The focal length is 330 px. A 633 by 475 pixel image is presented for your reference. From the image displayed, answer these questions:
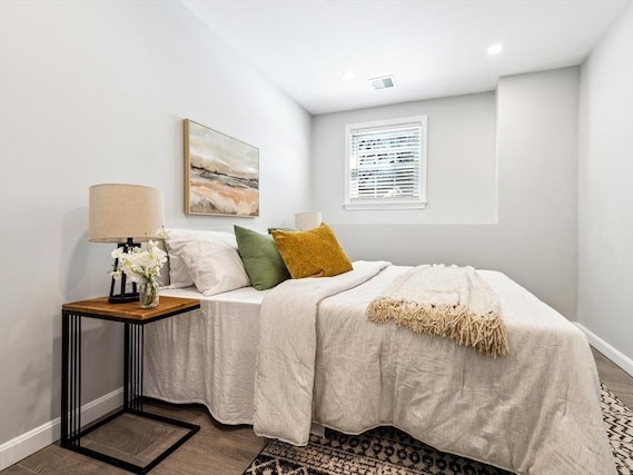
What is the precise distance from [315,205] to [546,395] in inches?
146

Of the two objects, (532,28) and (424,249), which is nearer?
(532,28)

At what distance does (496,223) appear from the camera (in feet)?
11.3

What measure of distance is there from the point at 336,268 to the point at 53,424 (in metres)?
1.64

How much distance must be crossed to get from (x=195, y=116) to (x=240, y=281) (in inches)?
52.5

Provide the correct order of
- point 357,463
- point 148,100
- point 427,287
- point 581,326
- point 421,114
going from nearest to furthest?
1. point 357,463
2. point 427,287
3. point 148,100
4. point 581,326
5. point 421,114

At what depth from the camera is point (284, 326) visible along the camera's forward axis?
1.51 meters

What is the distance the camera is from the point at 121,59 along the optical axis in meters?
1.95

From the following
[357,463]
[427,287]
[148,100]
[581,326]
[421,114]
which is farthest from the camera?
[421,114]

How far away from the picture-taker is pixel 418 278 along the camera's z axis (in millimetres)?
2095

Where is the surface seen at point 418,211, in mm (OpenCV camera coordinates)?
(1282, -319, 4108)

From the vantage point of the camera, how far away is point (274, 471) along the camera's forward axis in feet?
4.39

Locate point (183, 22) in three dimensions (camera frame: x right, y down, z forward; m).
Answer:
(-0.94, -1.52, 2.40)

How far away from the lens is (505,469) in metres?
1.21

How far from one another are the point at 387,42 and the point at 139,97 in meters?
2.01

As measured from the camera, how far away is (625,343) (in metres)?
2.29

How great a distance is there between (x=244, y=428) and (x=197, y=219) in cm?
152

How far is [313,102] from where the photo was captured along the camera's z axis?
13.6 ft

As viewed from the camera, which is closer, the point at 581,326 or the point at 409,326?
the point at 409,326

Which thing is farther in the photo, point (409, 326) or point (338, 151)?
point (338, 151)

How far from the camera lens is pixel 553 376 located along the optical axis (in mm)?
1124

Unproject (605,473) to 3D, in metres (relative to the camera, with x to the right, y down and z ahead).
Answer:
(0.90, 0.73, 1.00)

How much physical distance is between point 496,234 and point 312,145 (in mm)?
2579
